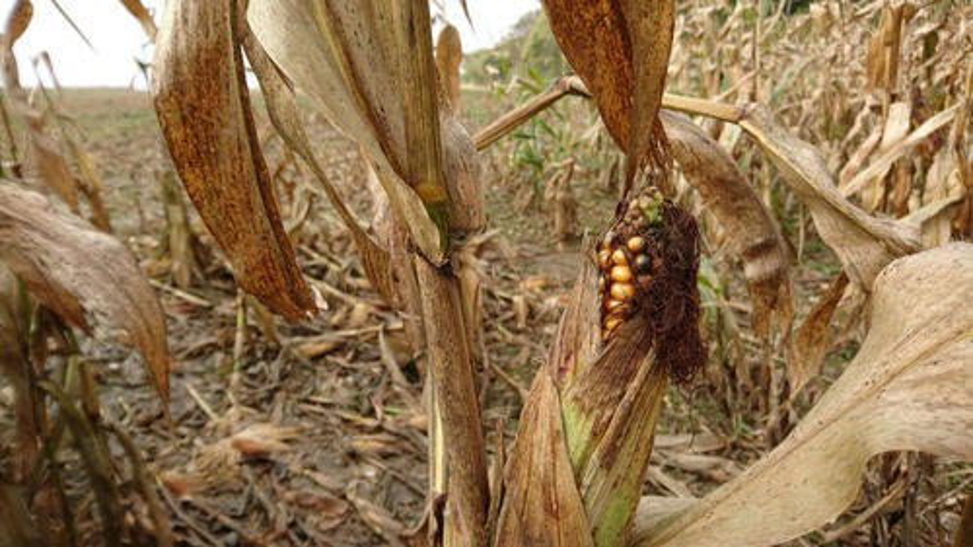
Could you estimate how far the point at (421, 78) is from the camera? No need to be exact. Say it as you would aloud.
Three hundred twelve millimetres

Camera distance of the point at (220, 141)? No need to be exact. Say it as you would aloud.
Three hundred twenty-nine millimetres

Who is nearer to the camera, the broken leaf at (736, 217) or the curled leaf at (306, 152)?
The curled leaf

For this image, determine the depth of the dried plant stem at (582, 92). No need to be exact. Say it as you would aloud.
Four hundred sixty millimetres

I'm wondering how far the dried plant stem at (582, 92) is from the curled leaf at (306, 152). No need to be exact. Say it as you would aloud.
One hundred ninety-one millimetres

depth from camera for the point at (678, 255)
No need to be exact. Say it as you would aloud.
Four hundred eleven millimetres

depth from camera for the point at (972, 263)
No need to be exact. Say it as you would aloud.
Three hundred sixty-four millimetres

